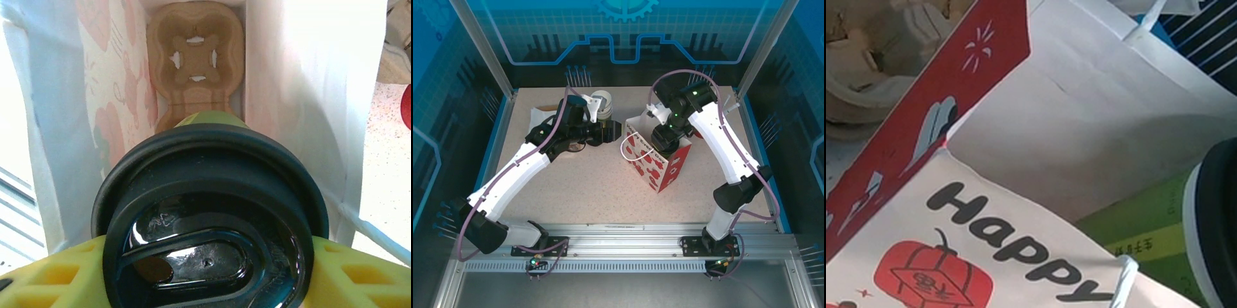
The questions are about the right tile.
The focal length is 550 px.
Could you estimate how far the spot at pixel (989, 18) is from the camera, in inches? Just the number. 8.3
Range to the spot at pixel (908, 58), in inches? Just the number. 15.6
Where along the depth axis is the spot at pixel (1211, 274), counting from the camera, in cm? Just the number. 20.2
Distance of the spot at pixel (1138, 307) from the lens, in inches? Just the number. 6.9
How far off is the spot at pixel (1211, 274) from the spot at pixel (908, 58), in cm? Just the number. 27.3
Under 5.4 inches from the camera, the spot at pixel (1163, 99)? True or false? false
